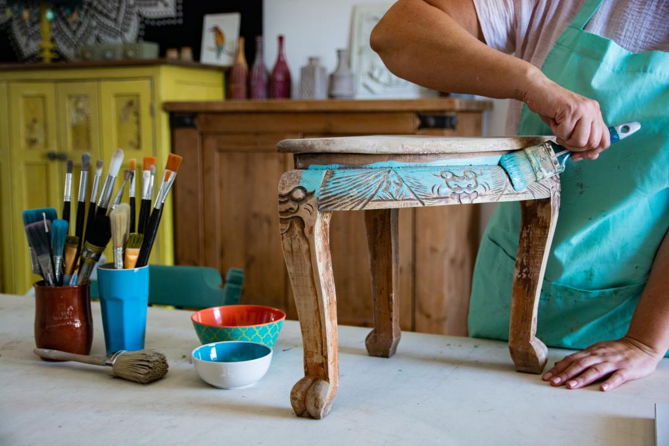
0.038 m: is the pink glass bottle at pixel column 280, row 75 wider than that? -> Yes
camera to the white bowl with blue paint at pixel column 232, row 363 distance pls -> Approximately 1.49 m.
Would a 0.08 m slot accommodate the paintbrush at pixel column 549, row 158 widthwise? -> Yes
narrower than 0.031 m, the blue plastic cup? -> No
Which spans more at its longest, the white bowl with blue paint at pixel column 232, row 363 or the paintbrush at pixel column 549, row 158? -> The paintbrush, in real size.
Tell me how long the pink glass bottle at pixel column 280, row 75 is, end to end. -> That's around 0.24 m.
